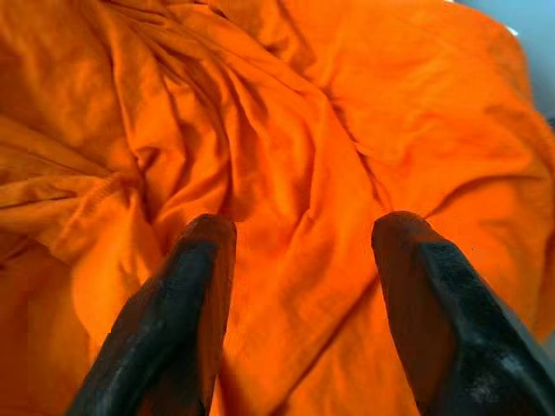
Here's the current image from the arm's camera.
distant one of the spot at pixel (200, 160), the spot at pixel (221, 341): spot at pixel (200, 160)
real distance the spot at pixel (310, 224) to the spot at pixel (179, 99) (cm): 8.7
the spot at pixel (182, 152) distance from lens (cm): 16.7
